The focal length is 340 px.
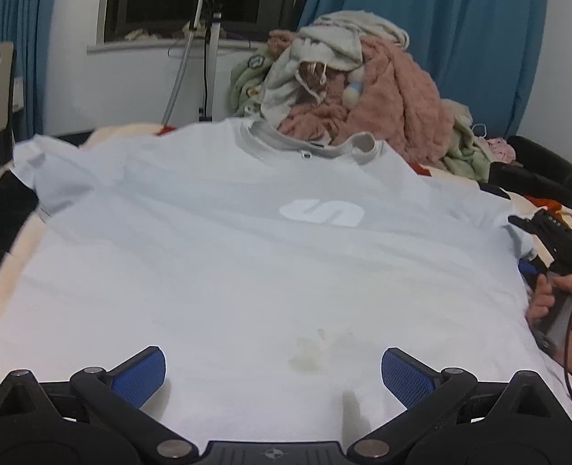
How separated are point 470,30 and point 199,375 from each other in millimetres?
2030

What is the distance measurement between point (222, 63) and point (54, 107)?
2.980 feet

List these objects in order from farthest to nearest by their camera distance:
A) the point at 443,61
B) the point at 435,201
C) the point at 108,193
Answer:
1. the point at 443,61
2. the point at 435,201
3. the point at 108,193

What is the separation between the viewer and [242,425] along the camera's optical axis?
0.163m

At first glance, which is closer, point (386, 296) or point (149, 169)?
point (386, 296)

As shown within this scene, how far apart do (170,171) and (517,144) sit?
6.526 feet

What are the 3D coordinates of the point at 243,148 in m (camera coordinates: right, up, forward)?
(-0.063, 0.126, 0.496)

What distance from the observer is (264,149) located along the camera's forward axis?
1.682 feet

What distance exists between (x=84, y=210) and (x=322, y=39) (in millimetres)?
1087

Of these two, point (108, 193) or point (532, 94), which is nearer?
point (108, 193)

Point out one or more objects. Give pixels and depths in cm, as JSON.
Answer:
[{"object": "pale blue shirt", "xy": [235, 249], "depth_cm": 30.7}]

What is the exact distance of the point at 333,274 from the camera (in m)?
0.293

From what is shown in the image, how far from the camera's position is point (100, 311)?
0.685ft

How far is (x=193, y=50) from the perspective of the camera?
1254mm

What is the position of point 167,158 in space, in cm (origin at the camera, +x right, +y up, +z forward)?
(-16.2, 10.5, 44.4)

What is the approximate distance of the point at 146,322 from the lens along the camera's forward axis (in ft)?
0.698

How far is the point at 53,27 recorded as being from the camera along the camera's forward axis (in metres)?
1.168

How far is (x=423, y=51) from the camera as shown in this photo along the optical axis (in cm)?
148.2
